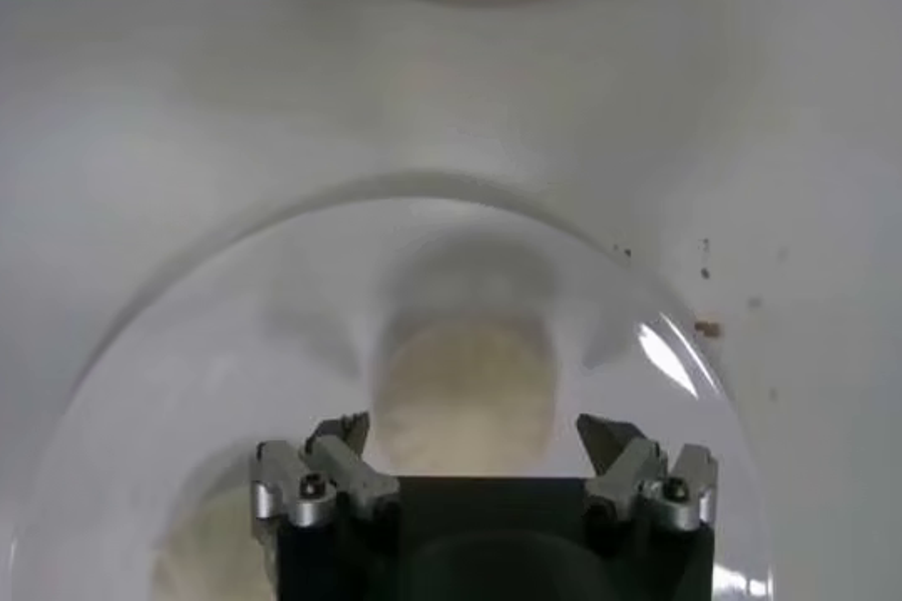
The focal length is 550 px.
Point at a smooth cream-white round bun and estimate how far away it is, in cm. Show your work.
Location: (464, 416)
Edge pixels: (377, 398), (553, 398)
Span in the image = 553 − 377 = 176 px
Real span ≈ 8.4 cm
Depth = focal length × real span / span in the image = 550 × 8.4 / 176 = 26.2 cm
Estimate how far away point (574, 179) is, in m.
0.292
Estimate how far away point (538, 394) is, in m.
0.264
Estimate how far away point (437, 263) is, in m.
0.263
